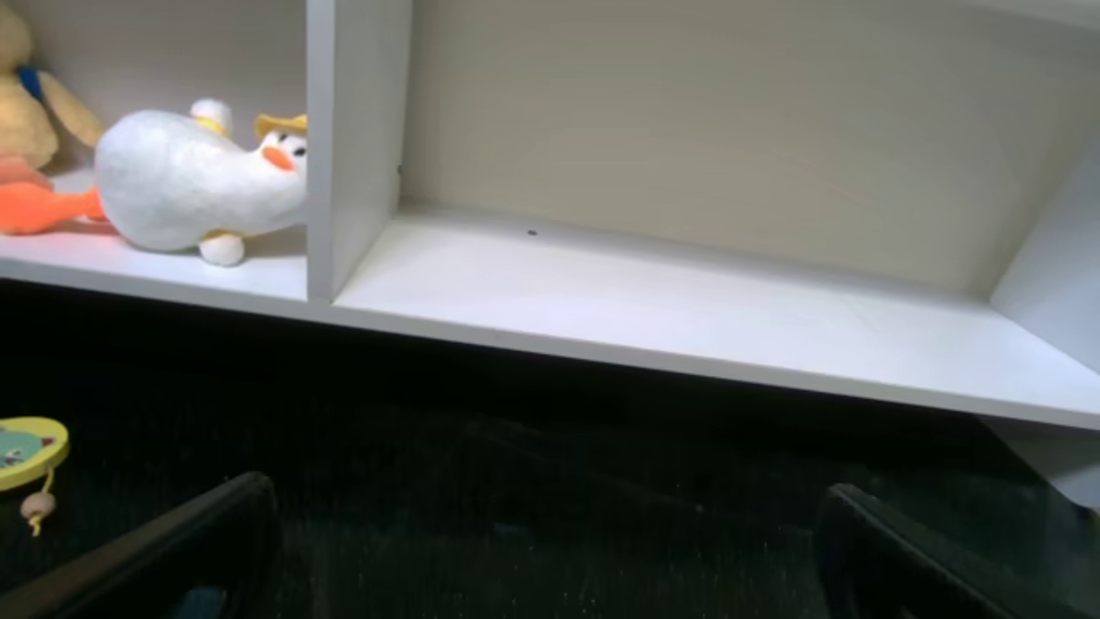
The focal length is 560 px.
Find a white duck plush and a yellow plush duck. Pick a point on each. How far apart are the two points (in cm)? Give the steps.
White duck plush: at (196, 191), depth ~ 30.4 cm
Yellow plush duck: at (31, 91), depth ~ 37.6 cm
Difference in the image plane ~ 17.6 cm
Depth difference = 37.6 - 30.4 = 7.2 cm
Total distance = sqrt(difference in the image plane**2 + depth difference**2) = sqrt(17.6**2 + 7.2**2) = 19.0 cm
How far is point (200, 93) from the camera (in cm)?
42.6
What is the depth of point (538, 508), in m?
0.319
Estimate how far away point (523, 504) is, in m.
0.320
